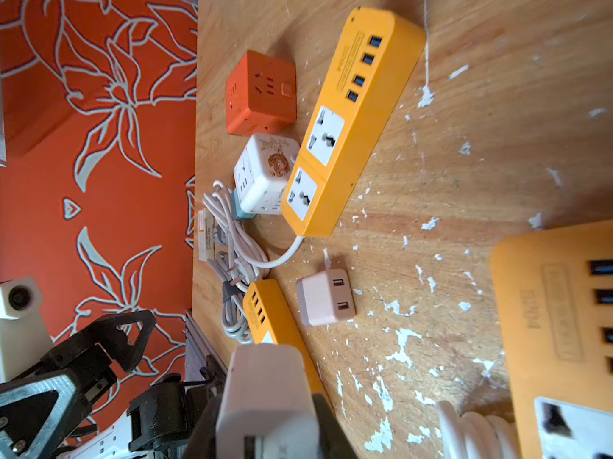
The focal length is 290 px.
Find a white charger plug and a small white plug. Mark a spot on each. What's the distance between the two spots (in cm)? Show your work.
White charger plug: pixel (268, 429), depth ≈ 6.6 cm
Small white plug: pixel (324, 290), depth ≈ 23.5 cm
Offset in the image plane ≈ 4.7 cm
Depth offset = 23.5 - 6.6 = 16.9 cm
Total distance = sqrt(offset in the image plane^2 + depth offset^2) = sqrt(4.7^2 + 16.9^2) = 17.5 cm
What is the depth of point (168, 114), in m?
0.686
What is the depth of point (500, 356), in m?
0.149
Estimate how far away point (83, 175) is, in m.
0.614
